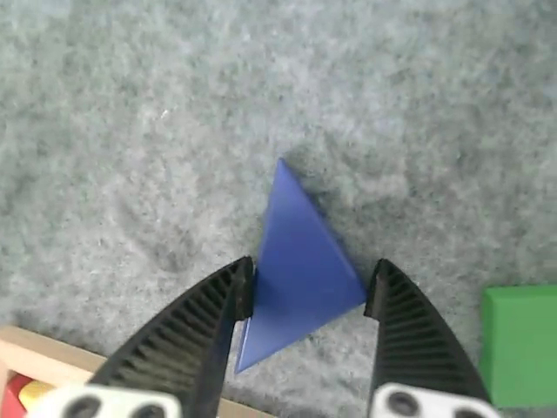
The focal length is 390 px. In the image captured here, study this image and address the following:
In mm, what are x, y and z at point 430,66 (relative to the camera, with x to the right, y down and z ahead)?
(38, -38, 104)

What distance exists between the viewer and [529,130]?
106 mm

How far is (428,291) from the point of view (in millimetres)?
117

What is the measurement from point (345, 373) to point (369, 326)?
1.8 centimetres

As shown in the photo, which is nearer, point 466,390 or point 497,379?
point 466,390

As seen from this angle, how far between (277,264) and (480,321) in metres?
0.064

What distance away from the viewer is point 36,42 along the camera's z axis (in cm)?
10.9

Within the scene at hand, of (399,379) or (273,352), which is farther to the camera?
(273,352)

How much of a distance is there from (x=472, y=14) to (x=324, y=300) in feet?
0.281

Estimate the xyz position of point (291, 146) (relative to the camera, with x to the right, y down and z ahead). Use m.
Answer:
(0.001, -0.018, 0.110)

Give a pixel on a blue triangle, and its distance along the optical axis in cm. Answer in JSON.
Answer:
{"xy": [295, 247], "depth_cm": 11.2}

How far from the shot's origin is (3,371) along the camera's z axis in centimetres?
12.6

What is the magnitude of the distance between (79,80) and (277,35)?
0.057 meters

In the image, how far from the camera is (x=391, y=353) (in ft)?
0.288

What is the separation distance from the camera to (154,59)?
0.354ft

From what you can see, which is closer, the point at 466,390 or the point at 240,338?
the point at 466,390

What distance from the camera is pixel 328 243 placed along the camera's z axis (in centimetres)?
11.1

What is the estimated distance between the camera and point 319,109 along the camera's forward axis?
0.108m
